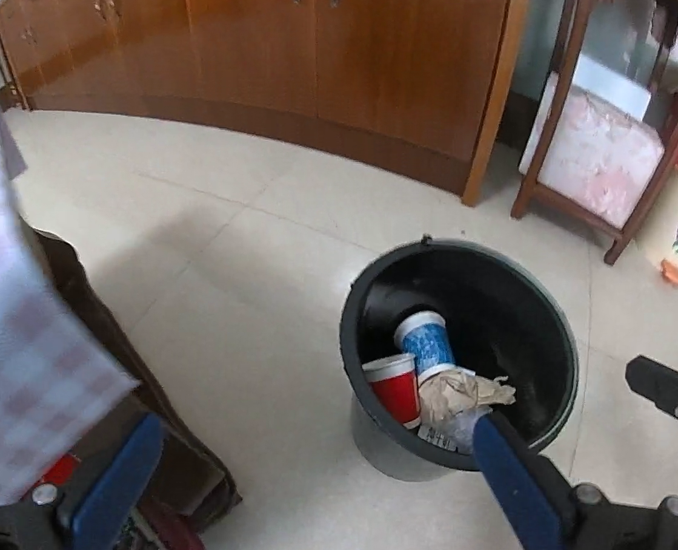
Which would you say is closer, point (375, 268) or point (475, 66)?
point (375, 268)

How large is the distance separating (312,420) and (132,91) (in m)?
1.235

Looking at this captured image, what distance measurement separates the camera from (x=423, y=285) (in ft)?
1.420

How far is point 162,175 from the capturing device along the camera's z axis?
88.0cm

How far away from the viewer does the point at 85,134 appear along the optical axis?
110.0 cm

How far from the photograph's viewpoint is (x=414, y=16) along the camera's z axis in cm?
57.4

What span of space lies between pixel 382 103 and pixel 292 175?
10.88 inches

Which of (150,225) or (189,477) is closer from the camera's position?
(189,477)

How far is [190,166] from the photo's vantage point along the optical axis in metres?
0.902

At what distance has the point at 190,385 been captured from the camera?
0.522 metres

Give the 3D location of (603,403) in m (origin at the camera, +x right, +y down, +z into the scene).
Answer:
(0.489, 0.217, 0.518)

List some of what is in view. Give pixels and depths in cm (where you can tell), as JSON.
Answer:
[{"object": "blue-patterned cup", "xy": [424, 343], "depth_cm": 43.3}, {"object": "wooden cabinet", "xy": [293, 16], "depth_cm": 67.1}, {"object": "carved stand", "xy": [621, 108]}, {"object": "red cup", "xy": [393, 388], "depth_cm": 39.2}, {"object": "black trash bin", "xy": [518, 332], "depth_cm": 40.0}]

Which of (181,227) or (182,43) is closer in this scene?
(181,227)

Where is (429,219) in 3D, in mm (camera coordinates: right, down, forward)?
(197, -121, 785)

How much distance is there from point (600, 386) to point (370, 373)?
1.581 ft

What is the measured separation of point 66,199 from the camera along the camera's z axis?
83.7 centimetres

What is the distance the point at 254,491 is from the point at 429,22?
841mm

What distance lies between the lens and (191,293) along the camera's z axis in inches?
24.97
